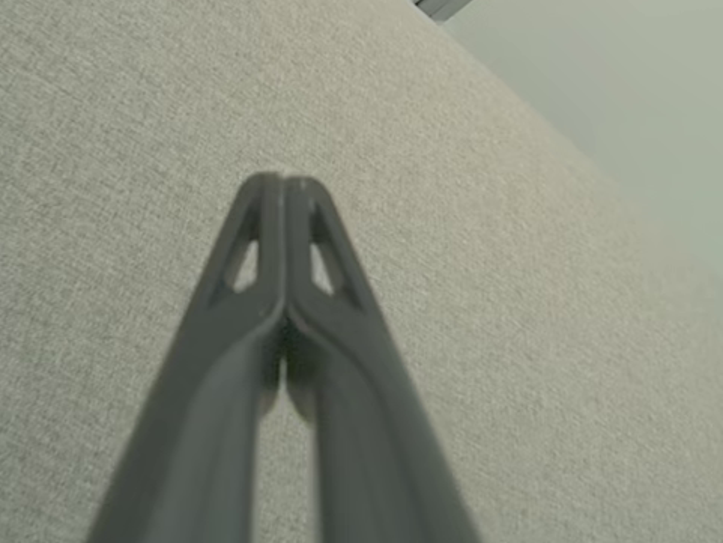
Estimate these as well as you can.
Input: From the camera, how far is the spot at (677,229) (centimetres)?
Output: 114.5 centimetres
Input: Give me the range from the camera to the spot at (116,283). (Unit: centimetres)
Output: 22.2 centimetres
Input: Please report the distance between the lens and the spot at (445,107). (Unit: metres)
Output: 0.436 metres
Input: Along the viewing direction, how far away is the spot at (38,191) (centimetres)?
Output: 21.2 centimetres
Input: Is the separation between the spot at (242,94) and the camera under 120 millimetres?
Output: No
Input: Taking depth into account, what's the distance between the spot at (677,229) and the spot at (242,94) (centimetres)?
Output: 98.8 centimetres
